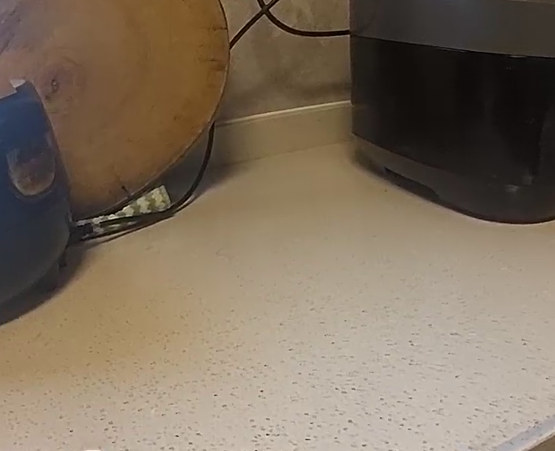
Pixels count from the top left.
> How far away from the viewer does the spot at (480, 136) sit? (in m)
0.514 m
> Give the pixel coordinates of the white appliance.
White appliance not visible
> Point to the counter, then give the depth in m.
(283, 322), 0.416 m
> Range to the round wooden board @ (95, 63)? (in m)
0.599 m
